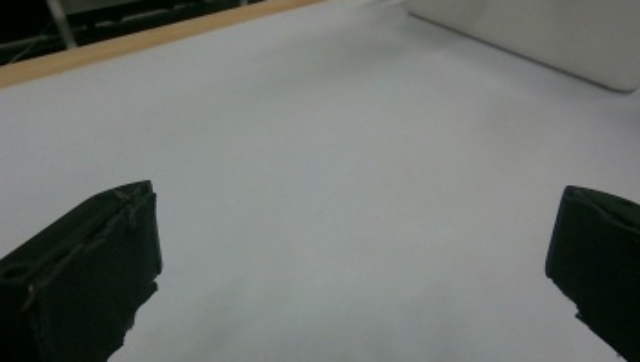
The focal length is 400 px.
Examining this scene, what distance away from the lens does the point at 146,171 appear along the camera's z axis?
26.4 centimetres

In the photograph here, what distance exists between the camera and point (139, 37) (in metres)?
0.471

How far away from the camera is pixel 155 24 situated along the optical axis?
1948 millimetres

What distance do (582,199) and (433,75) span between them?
1.033 ft

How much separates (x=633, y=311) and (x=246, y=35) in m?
0.426

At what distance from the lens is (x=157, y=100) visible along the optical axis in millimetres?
329

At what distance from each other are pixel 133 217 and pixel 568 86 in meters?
0.405

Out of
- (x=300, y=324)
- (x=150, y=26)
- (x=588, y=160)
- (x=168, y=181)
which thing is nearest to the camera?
(x=300, y=324)

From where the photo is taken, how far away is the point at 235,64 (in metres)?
0.380

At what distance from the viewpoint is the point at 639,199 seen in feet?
0.848

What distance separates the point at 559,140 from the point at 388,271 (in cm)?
19.1

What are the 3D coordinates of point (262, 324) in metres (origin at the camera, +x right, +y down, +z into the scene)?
(-0.027, 0.068, 0.187)

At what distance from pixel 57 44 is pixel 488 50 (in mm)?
1932

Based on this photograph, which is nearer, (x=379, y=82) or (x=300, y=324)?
(x=300, y=324)

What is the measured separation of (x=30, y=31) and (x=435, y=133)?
6.983ft

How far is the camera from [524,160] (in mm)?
283

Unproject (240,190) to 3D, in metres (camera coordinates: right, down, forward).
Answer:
(-0.051, 0.006, 0.253)

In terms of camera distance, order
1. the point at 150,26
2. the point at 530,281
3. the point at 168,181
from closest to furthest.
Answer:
1. the point at 530,281
2. the point at 168,181
3. the point at 150,26

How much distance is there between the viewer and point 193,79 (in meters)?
0.358

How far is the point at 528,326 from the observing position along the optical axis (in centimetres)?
19.0

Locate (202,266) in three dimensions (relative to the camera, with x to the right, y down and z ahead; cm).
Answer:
(-6.3, 4.6, 20.9)

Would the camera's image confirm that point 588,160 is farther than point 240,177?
Yes

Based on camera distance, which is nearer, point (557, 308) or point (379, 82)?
point (557, 308)
